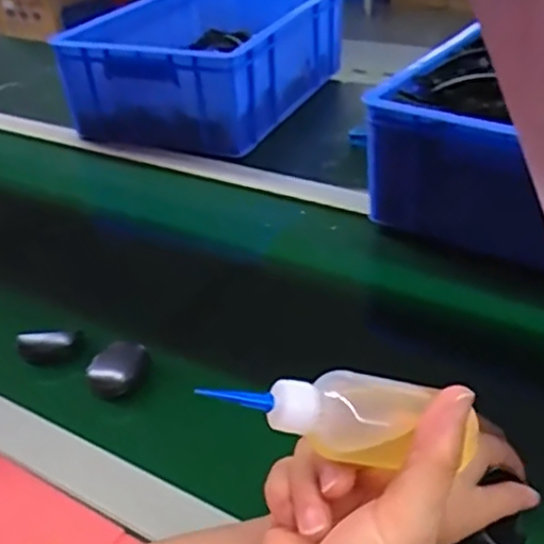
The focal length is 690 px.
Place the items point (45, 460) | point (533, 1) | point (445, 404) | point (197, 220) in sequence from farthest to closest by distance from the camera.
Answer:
1. point (197, 220)
2. point (45, 460)
3. point (445, 404)
4. point (533, 1)

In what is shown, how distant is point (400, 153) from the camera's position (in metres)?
0.701

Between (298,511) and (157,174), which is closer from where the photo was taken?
(298,511)

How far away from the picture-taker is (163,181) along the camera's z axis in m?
0.858

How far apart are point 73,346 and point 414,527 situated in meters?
0.415

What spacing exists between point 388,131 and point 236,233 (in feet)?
0.839

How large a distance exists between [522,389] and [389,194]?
25.4cm

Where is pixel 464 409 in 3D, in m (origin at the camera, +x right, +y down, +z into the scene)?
(0.074, 0.053, 0.262)

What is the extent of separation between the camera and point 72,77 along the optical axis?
1002 millimetres

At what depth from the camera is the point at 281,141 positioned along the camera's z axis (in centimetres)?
95.8

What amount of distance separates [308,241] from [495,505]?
1.452 feet

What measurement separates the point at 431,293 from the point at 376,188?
0.130 m

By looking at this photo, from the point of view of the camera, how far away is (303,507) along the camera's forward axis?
0.951 feet

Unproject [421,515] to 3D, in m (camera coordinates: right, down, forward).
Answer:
(0.055, 0.091, 0.255)

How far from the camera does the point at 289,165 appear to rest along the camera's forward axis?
36.01 inches

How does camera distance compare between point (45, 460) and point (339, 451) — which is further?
point (45, 460)

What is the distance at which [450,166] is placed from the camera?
26.44 inches

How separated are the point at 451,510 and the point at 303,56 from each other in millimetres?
809

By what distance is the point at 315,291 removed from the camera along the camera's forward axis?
0.838 m

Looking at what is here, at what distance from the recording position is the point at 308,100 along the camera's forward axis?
3.542 feet

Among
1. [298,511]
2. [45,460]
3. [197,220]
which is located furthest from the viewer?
[197,220]

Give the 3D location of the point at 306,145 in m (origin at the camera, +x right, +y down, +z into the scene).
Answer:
(0.047, -0.175, 0.943)

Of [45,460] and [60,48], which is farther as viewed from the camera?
[60,48]
